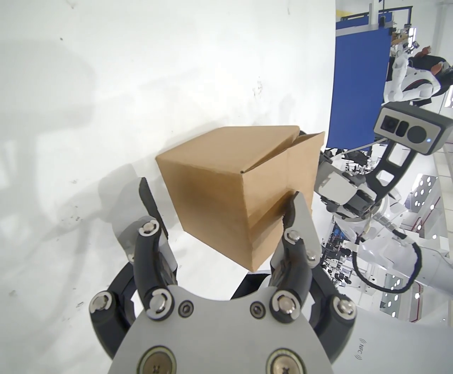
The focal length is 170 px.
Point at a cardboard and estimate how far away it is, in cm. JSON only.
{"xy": [231, 181], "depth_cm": 8.6}
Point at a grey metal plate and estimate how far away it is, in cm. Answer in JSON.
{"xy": [221, 338], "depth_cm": 5.0}
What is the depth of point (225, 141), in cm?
12.8
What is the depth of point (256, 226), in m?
0.10
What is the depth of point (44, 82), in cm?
7.5
